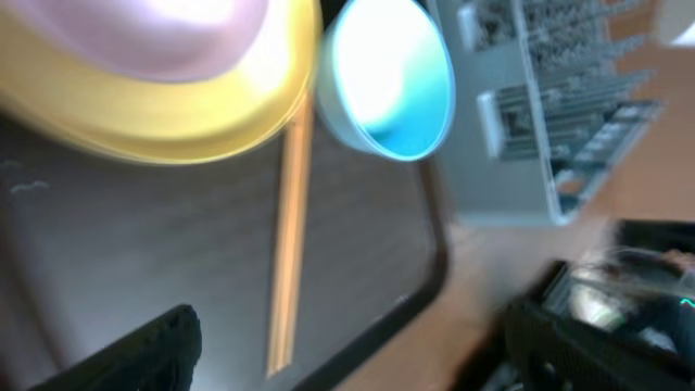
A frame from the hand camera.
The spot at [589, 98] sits forty-nine centimetres from the camera.
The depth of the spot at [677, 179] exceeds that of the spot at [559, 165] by twenty-seven centimetres.
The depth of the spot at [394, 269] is thirty-one centimetres.
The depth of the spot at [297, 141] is twenty-five centimetres.
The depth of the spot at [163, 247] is twenty centimetres.
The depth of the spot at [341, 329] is twenty-eight centimetres.
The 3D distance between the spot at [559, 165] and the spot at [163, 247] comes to forty-two centimetres.
